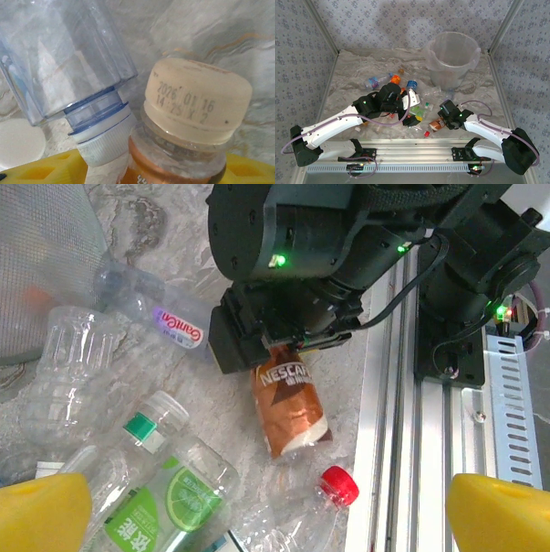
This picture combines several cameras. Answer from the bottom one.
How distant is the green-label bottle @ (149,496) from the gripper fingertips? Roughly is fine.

About 8 inches

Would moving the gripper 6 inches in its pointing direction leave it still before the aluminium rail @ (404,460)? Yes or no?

Yes

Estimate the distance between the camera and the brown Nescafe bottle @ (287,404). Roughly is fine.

About 12 inches

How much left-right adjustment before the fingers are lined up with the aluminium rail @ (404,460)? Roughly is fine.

5 inches to the right

